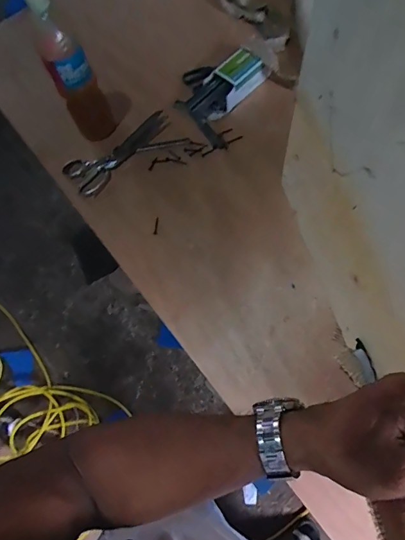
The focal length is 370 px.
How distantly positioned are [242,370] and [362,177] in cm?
35.3

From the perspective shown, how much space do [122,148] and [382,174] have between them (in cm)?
54.5

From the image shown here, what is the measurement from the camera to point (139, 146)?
750 millimetres

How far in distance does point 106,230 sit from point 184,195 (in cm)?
16.6

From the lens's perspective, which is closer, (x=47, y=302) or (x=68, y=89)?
(x=68, y=89)

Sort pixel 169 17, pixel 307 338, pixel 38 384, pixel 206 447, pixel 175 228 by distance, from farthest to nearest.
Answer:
pixel 38 384
pixel 169 17
pixel 175 228
pixel 307 338
pixel 206 447

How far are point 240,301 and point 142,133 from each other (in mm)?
385

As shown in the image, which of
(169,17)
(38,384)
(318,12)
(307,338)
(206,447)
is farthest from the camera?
(38,384)

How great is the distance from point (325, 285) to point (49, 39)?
59.2 cm

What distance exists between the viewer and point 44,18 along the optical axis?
1.788 ft

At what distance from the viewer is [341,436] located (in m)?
0.25

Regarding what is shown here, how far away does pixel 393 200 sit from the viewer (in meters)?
0.36

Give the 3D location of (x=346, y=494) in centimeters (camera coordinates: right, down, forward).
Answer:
(24.0, 37.5, 61.2)

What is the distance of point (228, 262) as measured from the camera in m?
0.69

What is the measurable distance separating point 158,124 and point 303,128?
0.32m

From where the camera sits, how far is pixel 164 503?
0.978ft

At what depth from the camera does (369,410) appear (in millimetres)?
248

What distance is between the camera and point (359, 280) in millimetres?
492

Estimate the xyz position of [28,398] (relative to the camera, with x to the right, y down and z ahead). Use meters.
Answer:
(-0.580, 0.428, 1.248)

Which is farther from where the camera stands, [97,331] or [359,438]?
[97,331]

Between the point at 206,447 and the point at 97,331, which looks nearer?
the point at 206,447

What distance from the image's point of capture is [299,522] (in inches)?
42.36

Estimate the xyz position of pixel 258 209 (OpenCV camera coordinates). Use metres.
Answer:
(0.109, -0.118, 0.721)
